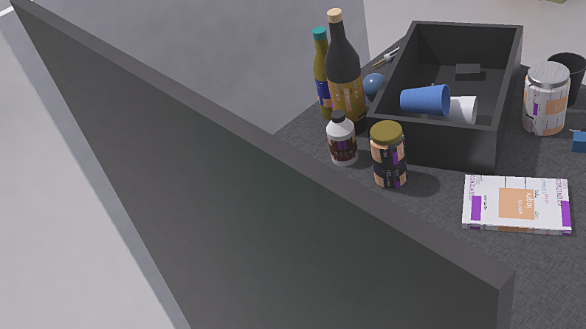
Hey, which is nearer the camera, the bottle at column 342, row 139 or the point at column 266, row 193? Answer in a sentence. -> That would be the point at column 266, row 193.
Depth-wise, the book at column 516, row 204 or the point at column 253, row 246: which comes first? Tell me briefly. -> The point at column 253, row 246, it seems.
Say the depth of the point at column 435, row 23. Tell me briefly. -> 143 cm from the camera.
